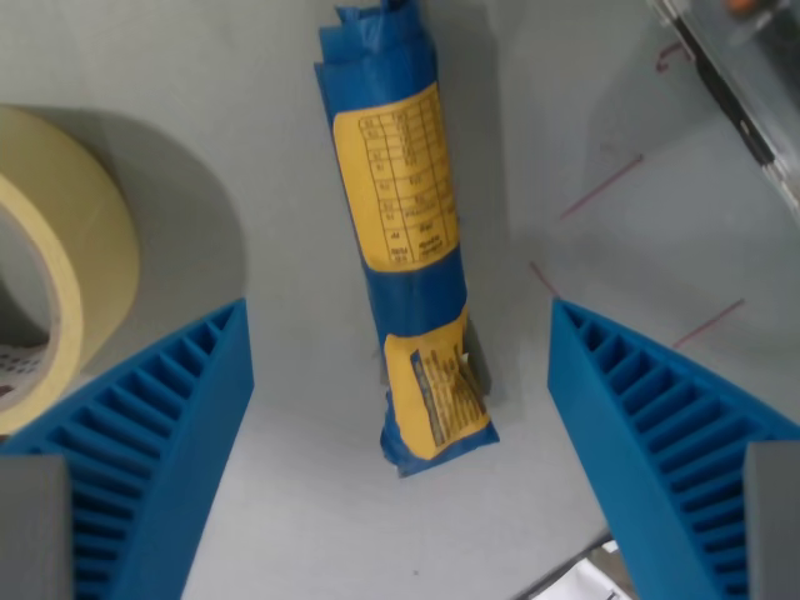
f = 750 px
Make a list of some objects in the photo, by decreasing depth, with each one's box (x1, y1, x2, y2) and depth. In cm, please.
- clear plastic box: [650, 0, 800, 219]; 21.8 cm
- masking tape roll: [0, 106, 140, 435]; 21.8 cm
- blue and yellow packet: [315, 0, 499, 476]; 20.4 cm

